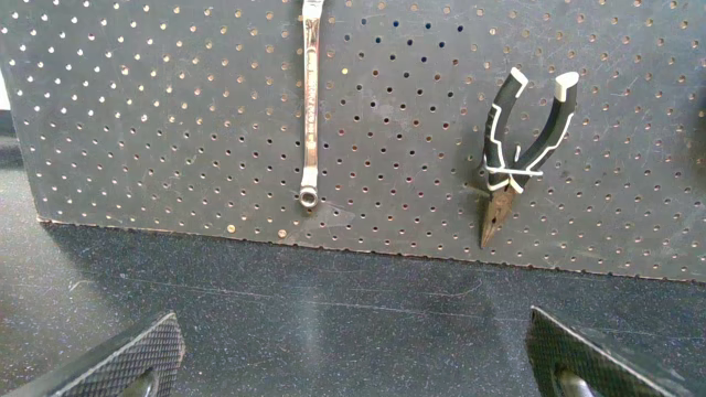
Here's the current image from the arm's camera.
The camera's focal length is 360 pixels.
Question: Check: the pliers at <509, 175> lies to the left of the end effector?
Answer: no

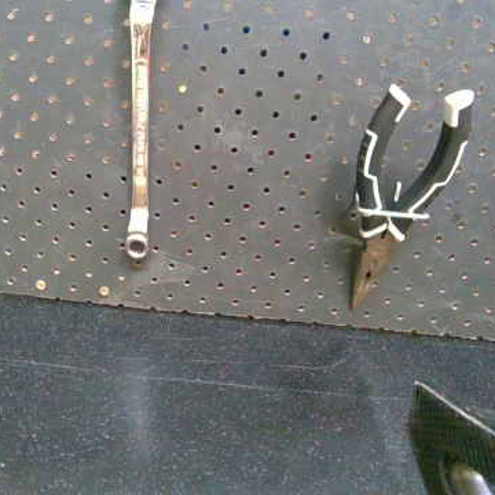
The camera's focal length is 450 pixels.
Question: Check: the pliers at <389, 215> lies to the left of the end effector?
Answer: no

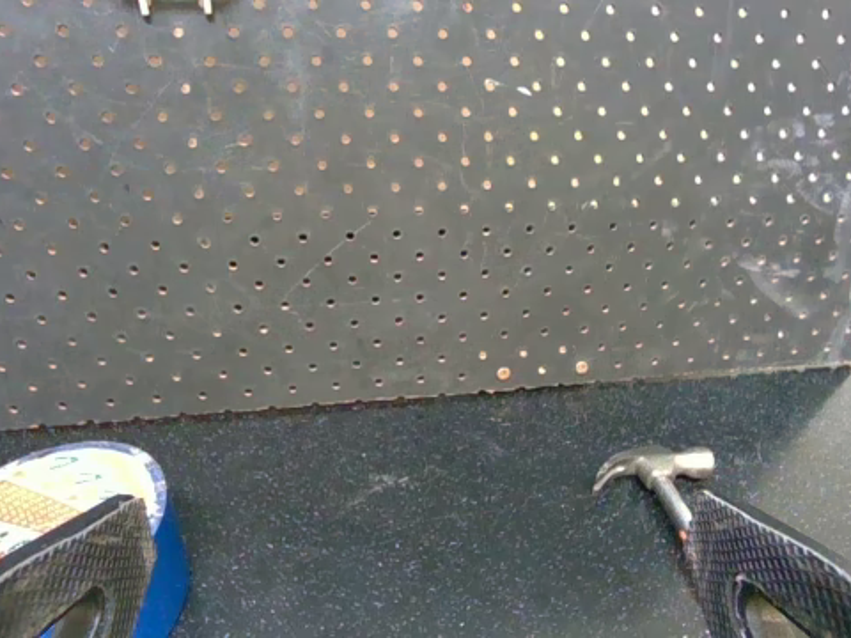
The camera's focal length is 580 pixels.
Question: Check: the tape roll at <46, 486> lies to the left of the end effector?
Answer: yes

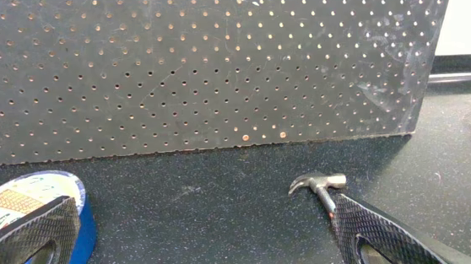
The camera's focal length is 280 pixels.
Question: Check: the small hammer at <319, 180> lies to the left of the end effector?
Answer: no

